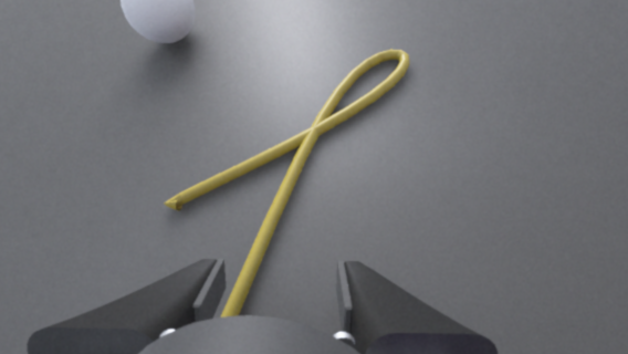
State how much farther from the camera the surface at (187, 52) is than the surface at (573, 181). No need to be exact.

0.11 m

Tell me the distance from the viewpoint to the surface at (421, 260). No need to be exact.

0.13 m

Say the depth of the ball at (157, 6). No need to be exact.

0.22 m

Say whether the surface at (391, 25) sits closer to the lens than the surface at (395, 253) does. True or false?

False

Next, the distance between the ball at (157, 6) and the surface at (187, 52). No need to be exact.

0.04 m

